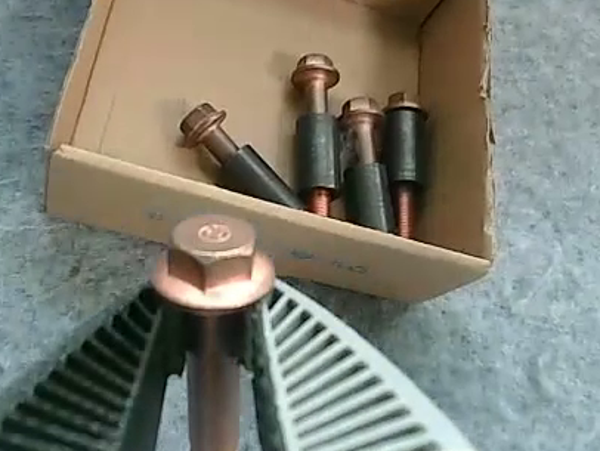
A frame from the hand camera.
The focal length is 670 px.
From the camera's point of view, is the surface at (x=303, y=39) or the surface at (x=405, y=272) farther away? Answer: the surface at (x=303, y=39)
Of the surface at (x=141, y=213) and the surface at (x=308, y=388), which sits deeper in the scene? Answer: the surface at (x=141, y=213)
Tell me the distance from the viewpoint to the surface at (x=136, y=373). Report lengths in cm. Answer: 10.0 centimetres
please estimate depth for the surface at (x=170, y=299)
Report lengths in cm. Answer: 11.5 centimetres
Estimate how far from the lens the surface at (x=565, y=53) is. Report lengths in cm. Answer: 36.5 centimetres
